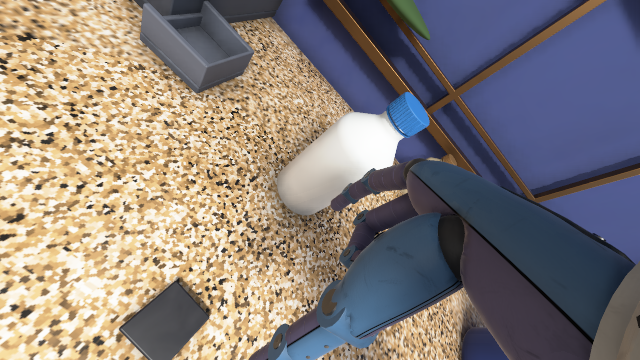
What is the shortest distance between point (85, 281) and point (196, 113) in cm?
22.4

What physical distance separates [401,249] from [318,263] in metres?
0.285

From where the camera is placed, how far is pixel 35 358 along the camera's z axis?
16.3 centimetres

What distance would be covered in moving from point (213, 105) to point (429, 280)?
1.204ft

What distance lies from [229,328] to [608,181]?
0.738 m

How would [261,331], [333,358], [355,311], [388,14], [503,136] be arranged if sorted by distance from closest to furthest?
[355,311] → [261,331] → [333,358] → [388,14] → [503,136]

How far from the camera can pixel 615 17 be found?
37.1cm

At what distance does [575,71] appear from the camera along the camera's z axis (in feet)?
1.393

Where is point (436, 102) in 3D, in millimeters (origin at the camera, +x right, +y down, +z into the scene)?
(257, -171, 506)

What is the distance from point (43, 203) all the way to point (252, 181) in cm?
19.6

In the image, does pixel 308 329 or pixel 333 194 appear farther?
pixel 333 194

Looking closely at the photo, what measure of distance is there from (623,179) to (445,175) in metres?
0.717

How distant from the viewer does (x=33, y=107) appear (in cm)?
21.9

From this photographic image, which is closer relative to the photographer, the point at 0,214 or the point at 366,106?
the point at 0,214

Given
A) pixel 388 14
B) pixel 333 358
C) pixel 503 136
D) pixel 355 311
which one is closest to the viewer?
pixel 355 311

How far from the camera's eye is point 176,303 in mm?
214

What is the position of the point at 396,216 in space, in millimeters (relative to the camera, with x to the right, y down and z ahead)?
(51, 24, 154)

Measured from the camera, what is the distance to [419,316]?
0.439 metres

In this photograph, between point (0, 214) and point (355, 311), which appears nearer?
point (355, 311)

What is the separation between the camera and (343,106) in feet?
1.980

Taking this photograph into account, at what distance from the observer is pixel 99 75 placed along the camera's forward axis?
0.875ft

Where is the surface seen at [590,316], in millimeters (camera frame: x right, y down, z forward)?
(53, 27, 45)

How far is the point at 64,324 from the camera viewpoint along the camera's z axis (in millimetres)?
177
